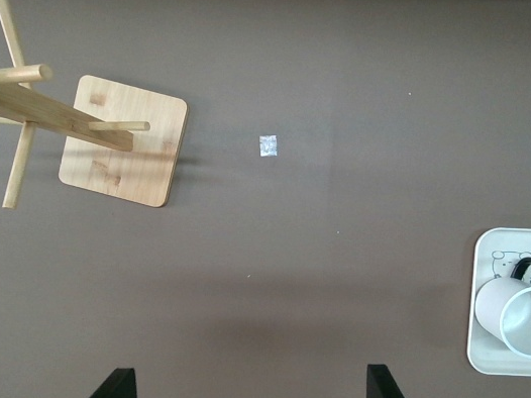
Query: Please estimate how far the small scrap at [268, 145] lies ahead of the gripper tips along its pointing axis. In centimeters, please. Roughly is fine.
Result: about 42 cm
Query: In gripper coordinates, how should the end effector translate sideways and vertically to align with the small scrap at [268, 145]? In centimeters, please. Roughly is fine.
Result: 1 cm to the left and 14 cm up
